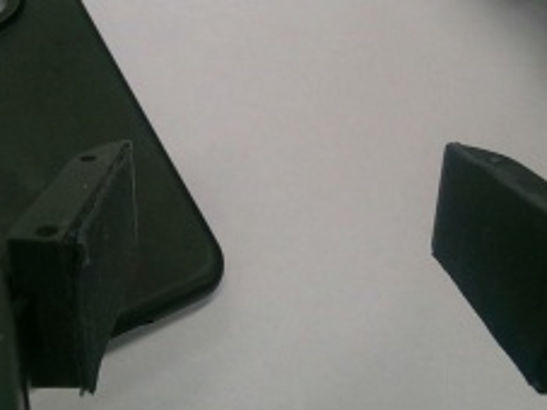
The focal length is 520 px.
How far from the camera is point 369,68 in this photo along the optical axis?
0.872ft

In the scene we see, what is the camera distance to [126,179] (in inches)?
3.84

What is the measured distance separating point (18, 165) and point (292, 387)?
11.0cm

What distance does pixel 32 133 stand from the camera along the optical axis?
0.528ft

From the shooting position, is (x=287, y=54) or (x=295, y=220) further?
(x=287, y=54)

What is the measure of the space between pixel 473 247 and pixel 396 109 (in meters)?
0.173

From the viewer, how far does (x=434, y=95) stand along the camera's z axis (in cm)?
27.7

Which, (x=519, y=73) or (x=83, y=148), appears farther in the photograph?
(x=519, y=73)

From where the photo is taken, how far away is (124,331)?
0.491 ft

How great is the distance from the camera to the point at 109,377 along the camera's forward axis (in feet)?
0.484

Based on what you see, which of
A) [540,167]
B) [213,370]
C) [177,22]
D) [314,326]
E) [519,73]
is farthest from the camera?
[519,73]

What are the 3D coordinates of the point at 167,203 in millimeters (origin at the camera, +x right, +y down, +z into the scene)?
(-35, 0, 169)

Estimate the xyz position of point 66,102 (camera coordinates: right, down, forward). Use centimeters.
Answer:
(-7.1, -3.5, 17.1)

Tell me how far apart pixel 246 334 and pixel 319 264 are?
0.041 m

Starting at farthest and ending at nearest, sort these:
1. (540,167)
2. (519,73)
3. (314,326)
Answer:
1. (519,73)
2. (540,167)
3. (314,326)

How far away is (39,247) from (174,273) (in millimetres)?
94

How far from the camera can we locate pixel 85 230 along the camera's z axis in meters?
0.072

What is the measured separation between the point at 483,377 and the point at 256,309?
0.300ft

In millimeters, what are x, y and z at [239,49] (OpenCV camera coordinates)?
(-16, -71, 234)

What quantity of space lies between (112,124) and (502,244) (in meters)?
0.131

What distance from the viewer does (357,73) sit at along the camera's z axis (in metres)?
0.260

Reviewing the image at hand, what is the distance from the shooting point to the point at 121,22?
21.3 cm

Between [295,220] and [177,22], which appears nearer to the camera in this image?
[295,220]
